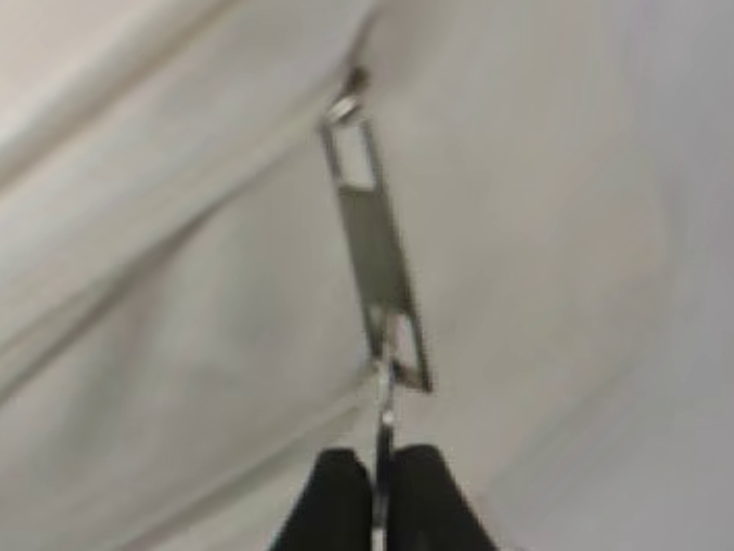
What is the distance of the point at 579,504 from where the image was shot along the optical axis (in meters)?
0.216

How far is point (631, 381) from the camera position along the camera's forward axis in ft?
0.717

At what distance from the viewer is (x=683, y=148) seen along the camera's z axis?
0.226m

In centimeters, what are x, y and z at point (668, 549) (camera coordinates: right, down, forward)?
(6.2, 5.7, 20.7)

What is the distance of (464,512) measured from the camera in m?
0.101

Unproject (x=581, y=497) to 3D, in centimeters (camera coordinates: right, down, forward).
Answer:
(4.6, 4.8, 21.6)

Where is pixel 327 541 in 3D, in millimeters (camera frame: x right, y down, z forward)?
(-4, 25, 95)

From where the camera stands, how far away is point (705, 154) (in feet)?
0.734

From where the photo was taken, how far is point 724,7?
0.756ft

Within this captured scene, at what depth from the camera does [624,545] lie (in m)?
0.211

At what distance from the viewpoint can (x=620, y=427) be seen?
217 millimetres

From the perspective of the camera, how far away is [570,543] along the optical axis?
0.706 feet
